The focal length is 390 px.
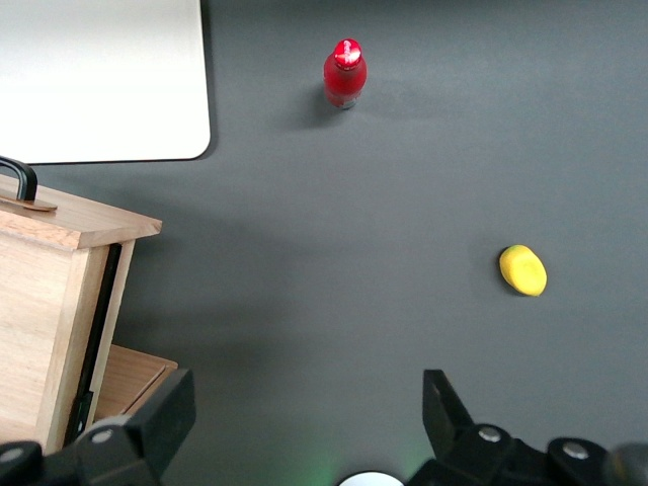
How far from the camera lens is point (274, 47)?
560 millimetres

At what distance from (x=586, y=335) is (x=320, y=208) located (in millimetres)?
485

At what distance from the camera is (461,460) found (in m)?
0.083

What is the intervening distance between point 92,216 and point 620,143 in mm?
711

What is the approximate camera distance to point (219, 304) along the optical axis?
2.048ft

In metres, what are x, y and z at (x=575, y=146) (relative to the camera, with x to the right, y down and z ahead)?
(0.373, -0.147, 0.585)

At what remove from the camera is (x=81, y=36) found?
55.4 centimetres

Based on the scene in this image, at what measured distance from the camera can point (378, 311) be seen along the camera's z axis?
627mm

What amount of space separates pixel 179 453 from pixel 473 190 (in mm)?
657

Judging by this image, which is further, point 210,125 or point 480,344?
point 480,344

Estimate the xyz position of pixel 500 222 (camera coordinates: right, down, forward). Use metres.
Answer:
(0.267, -0.033, 0.604)

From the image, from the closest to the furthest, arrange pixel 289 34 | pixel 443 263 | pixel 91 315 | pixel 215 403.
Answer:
pixel 91 315, pixel 289 34, pixel 443 263, pixel 215 403

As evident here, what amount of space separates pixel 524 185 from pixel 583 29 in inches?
9.16

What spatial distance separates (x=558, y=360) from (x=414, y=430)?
26.7cm

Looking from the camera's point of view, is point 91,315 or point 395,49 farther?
point 395,49

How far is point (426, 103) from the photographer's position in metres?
0.574

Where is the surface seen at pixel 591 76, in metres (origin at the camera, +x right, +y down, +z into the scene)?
(0.386, -0.246, 0.568)

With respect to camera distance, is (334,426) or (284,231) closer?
(284,231)

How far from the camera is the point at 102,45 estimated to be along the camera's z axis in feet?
1.824

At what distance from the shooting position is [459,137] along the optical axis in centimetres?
58.2

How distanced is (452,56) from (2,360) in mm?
679

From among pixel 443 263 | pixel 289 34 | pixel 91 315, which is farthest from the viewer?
pixel 443 263

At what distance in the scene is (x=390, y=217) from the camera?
1.975ft
